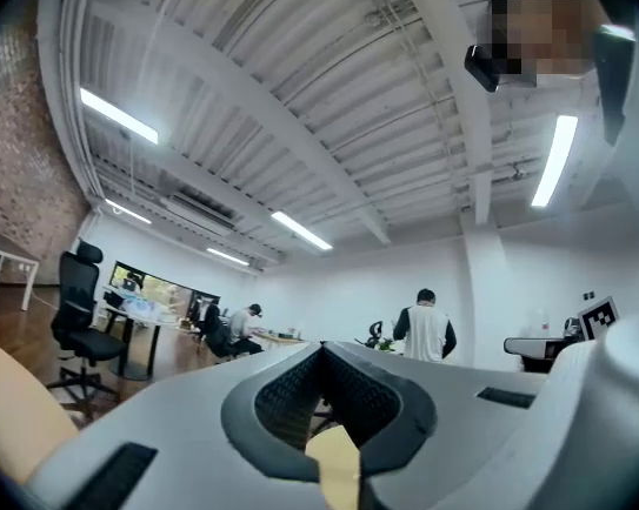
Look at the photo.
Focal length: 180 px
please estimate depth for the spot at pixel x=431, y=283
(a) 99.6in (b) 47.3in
(a) 99.6in
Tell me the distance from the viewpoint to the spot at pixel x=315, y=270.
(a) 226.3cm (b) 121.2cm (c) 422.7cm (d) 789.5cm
(c) 422.7cm
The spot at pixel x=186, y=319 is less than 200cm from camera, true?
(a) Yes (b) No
(b) No
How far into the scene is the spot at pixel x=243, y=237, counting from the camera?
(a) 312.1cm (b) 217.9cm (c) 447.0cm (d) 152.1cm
(c) 447.0cm
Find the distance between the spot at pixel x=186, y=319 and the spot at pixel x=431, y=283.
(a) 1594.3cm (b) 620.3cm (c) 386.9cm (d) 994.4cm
(b) 620.3cm
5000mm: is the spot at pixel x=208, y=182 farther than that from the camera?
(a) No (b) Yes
(a) No
